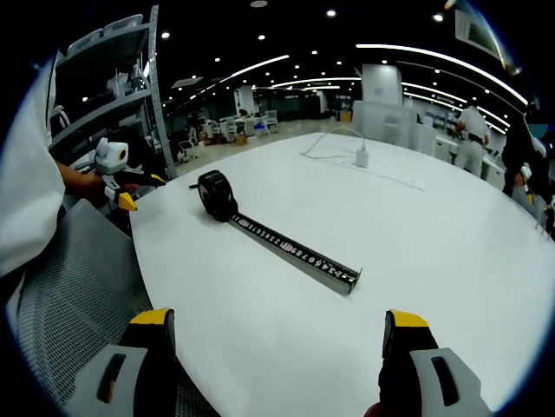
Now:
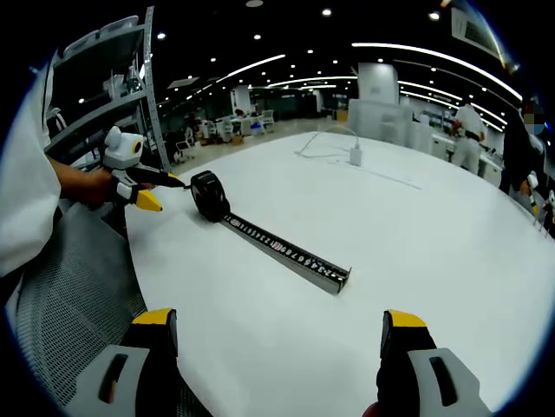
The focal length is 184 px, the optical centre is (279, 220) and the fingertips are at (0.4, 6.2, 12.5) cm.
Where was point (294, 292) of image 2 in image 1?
[304, 293]
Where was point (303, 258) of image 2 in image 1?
[313, 259]
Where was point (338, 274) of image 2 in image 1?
[348, 275]
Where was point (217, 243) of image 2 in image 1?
[223, 243]
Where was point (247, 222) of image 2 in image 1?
[256, 223]
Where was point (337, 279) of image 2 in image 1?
[348, 280]
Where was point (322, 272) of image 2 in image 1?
[332, 273]
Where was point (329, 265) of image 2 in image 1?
[340, 266]
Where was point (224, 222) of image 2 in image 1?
[232, 222]
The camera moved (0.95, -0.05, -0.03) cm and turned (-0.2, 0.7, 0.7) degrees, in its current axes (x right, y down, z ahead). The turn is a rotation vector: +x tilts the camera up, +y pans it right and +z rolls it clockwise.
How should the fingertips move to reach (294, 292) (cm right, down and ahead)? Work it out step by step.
Same point in image 1: (304, 293)
Lens distortion: small
With the camera's turn undone = (304, 293) rotated by (0.2, -0.7, -0.7) degrees = (303, 292)
Shift in x = 303 − 294 = 9 px, too small to triangulate
Depth by eye ≈ 19.5 cm
Right of the camera ≈ 1.7 cm
Down from the camera ≈ 8.1 cm
From the fingertips = (right, down, depth) − fingertips = (1.7, 8.1, 19.5) − (0.4, 6.2, 12.5) = (1.3, 1.9, 7.0) cm
Would the fingertips close on that exact spot? no
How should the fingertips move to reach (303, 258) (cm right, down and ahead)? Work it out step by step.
Same point in image 1: (313, 259)
Lens distortion: small
With the camera's turn undone = (313, 259) rotated by (0.2, -0.7, -0.7) degrees = (311, 258)
Shift in x = 311 − 303 = 8 px, too small to triangulate
Depth by eye ≈ 22.4 cm
Right of the camera = (x − centre x) × depth / focal length = (303 − 279) × 22.4 / 184 = 2.9 cm
Down from the camera = (y − centre y) × depth / focal length = (258 − 220) × 22.4 / 184 = 4.6 cm
From the fingertips = (right, down, depth) − fingertips = (2.9, 4.6, 22.4) − (0.4, 6.2, 12.5) = (2.5, -1.6, 9.9) cm
Would the fingertips close on that exact spot? no
